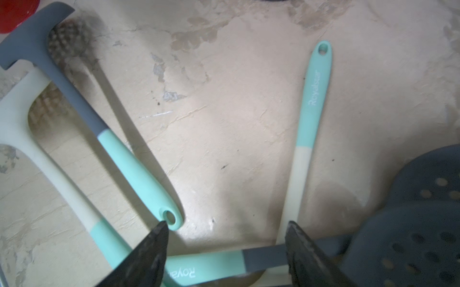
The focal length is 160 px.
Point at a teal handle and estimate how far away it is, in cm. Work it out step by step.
Position in the image: (152, 193)
Opposite edges: (103, 130), (178, 228)
Span in pixels = √((178 − 103)² + (228 − 130)²) = 123 px
Real span ≈ 11.3 cm
Distance = focal length × real span / span in pixels = 160 × 11.3 / 123 = 14.7 cm
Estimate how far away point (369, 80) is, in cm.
16.5
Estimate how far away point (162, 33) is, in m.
0.205
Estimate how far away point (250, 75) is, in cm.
18.0
